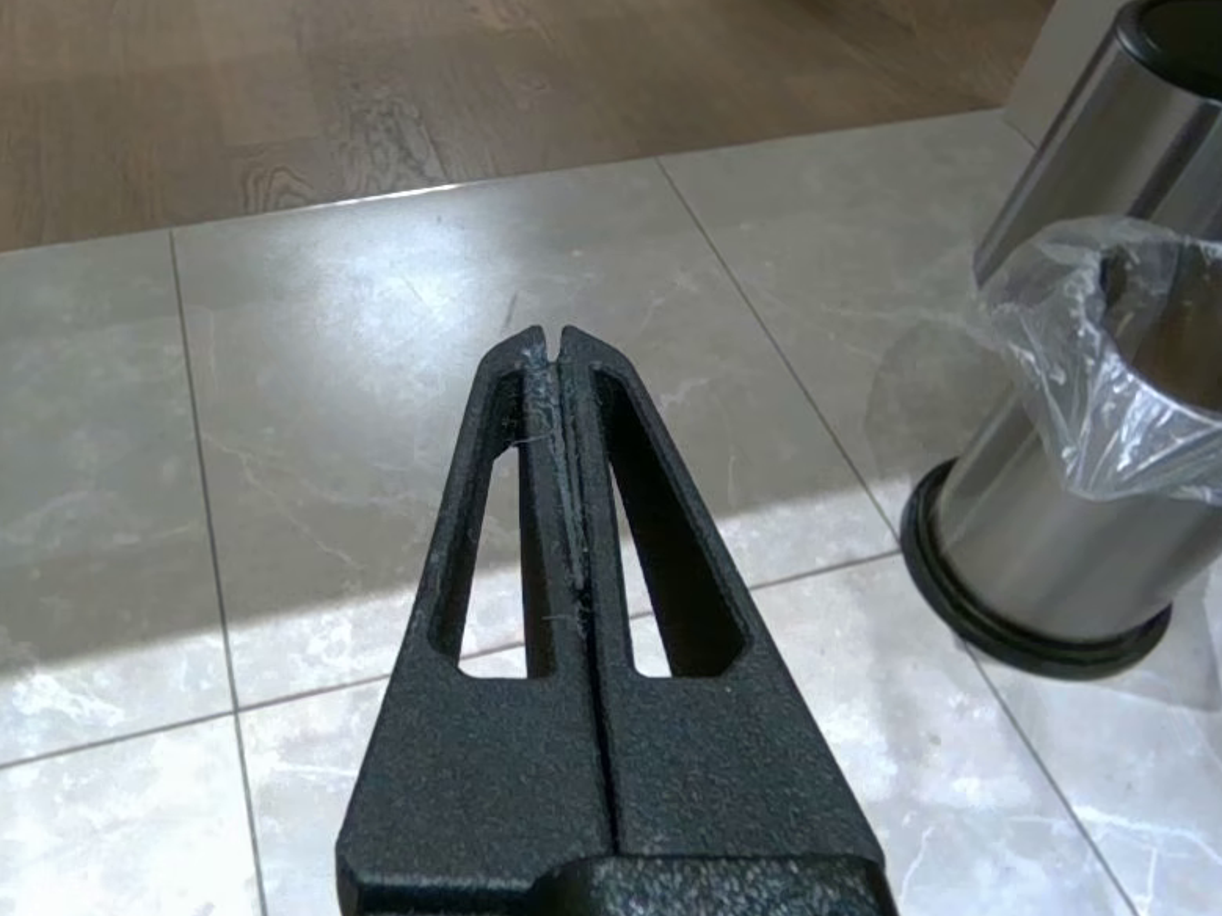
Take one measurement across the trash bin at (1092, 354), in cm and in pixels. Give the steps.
Physical span ≈ 27.7 cm
Opposite edges: (1037, 235), (1195, 573)
Span in the image = √((1195 − 1037)² + (573 − 235)²) = 373 px
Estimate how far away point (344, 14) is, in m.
1.597
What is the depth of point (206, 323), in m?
1.114
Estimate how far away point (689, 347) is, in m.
1.115
